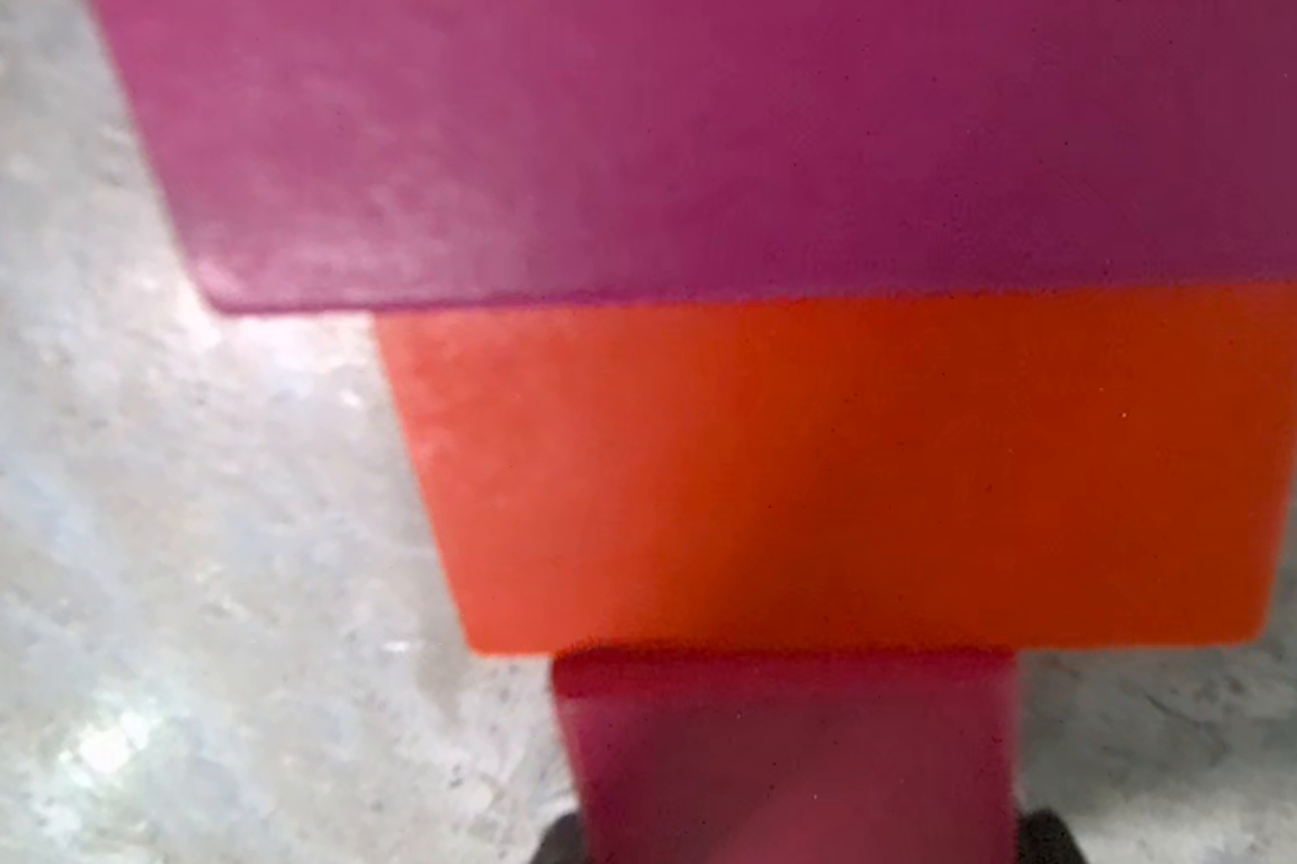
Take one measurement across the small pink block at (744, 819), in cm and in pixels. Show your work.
Actual size: about 3.1 cm
Edges: (582, 819), (1017, 819)
Size in the image = 1017 - 582 = 435 px
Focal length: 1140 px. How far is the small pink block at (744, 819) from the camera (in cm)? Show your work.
Depth = focal length * actual size / size in the image = 1140 * 3.1 / 435 = 8.1 cm
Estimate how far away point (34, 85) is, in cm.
7.0
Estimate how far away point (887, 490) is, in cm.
7.0
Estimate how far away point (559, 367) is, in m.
0.067
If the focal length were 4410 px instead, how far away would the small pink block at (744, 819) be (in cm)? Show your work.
Depth = focal length * actual size / size in the image = 4410 * 3.1 / 435 = 31.4 cm
